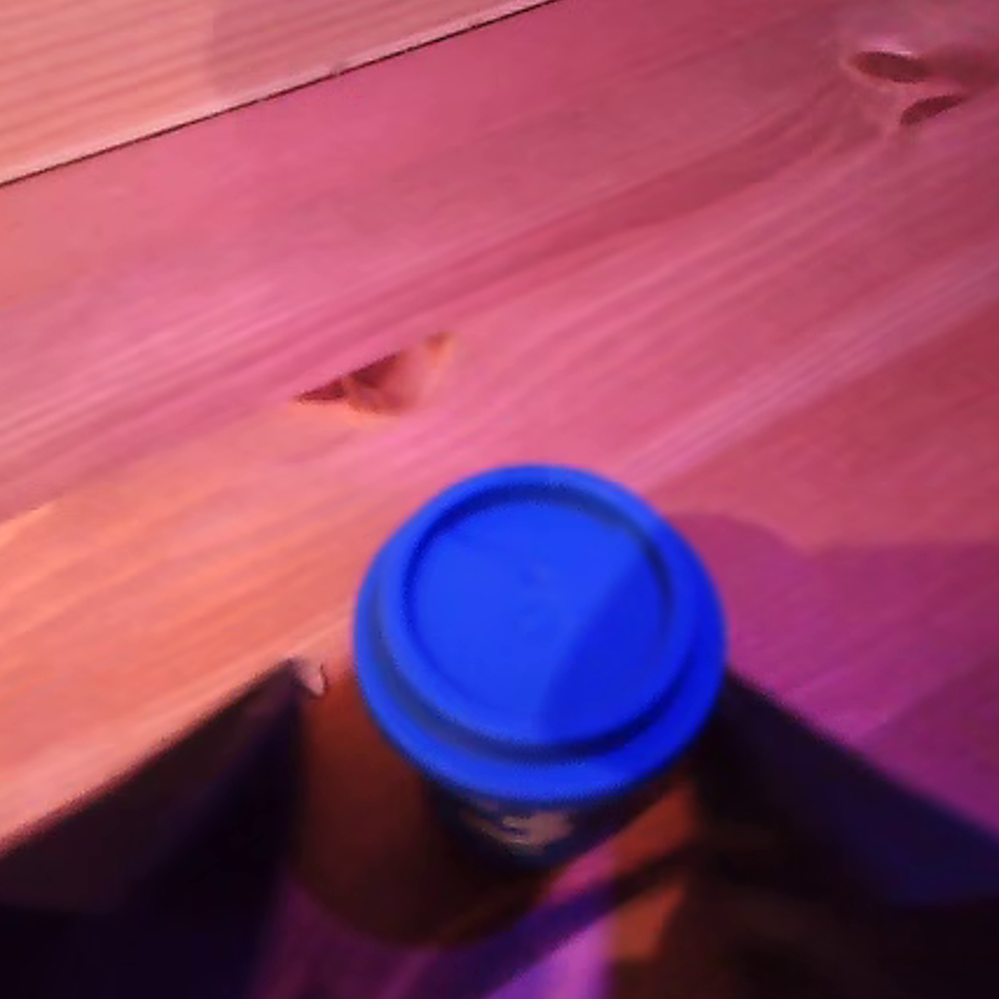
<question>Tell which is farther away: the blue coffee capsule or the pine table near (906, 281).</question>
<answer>Looks like the pine table.</answer>
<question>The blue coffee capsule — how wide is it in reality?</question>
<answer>The blue coffee capsule: about 3.3 centimetres.</answer>
